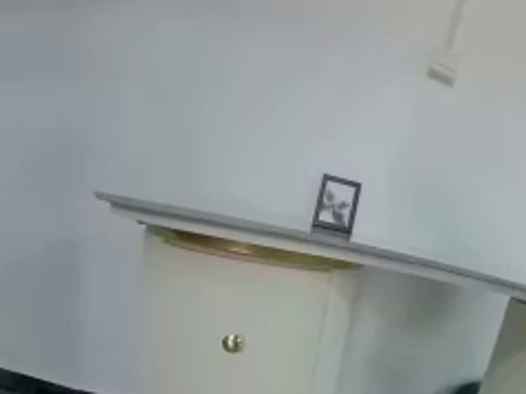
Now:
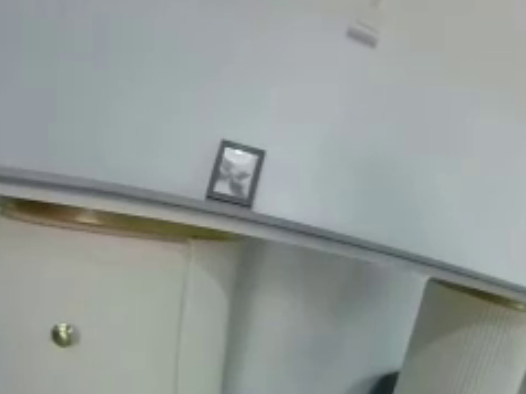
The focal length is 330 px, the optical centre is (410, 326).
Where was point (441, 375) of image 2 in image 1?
[522, 385]
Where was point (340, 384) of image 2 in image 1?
[423, 391]
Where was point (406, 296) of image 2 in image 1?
[488, 314]
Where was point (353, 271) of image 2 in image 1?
[437, 290]
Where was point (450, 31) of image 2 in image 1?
[518, 66]
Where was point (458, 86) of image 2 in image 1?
out of view
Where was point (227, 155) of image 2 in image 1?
[329, 187]
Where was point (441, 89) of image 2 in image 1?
[513, 121]
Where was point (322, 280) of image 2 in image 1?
[410, 298]
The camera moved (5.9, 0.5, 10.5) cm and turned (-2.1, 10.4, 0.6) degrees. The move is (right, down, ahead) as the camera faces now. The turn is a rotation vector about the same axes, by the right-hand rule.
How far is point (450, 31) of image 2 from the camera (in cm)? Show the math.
Match in image 1: (518, 66)
Lens distortion: too large to triangulate
Estimated depth ≈ 82.5 cm
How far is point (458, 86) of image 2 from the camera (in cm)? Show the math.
Match in image 1: out of view, so can't triangulate
Estimated depth ≈ 90.1 cm
